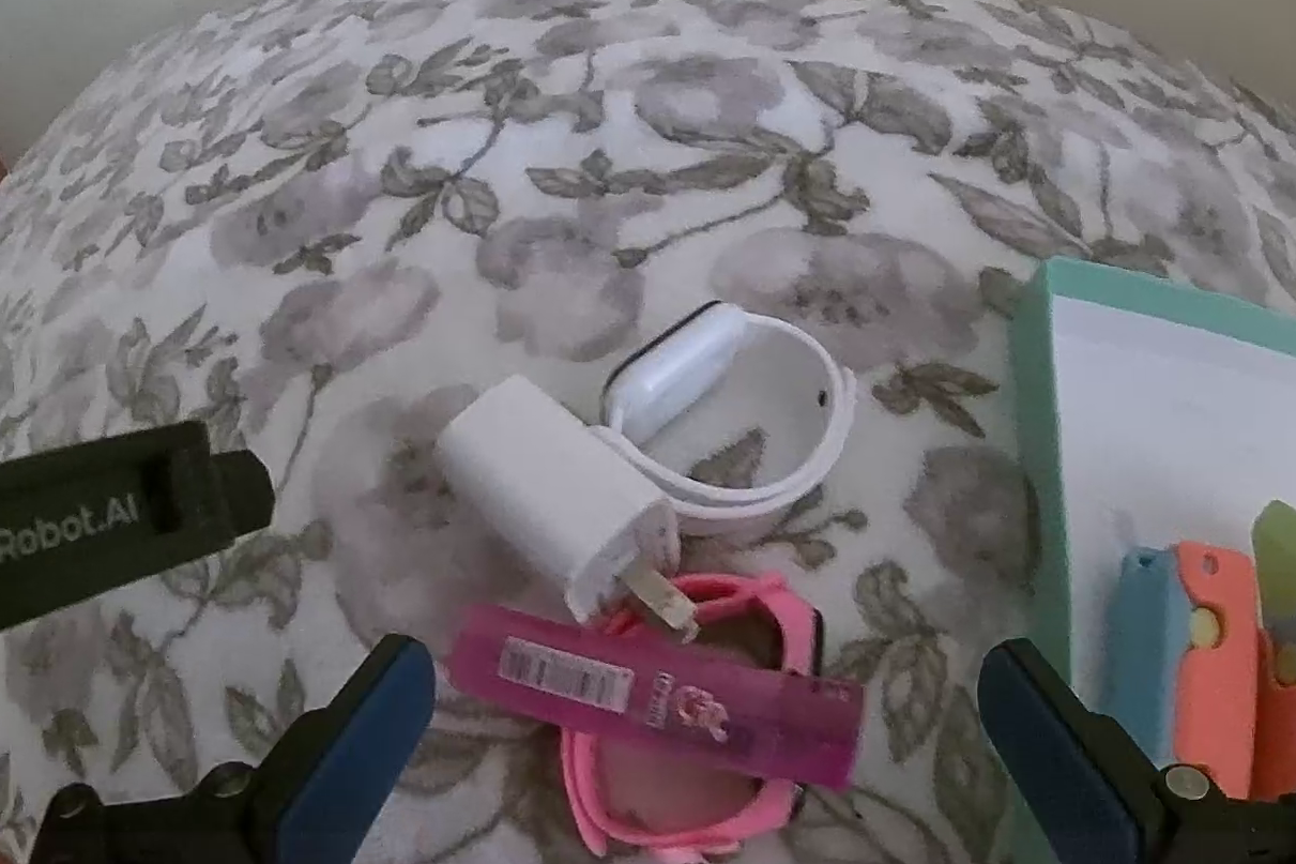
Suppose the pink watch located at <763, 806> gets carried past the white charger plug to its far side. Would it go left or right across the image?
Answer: Left.
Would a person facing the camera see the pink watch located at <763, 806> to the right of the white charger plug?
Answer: No.
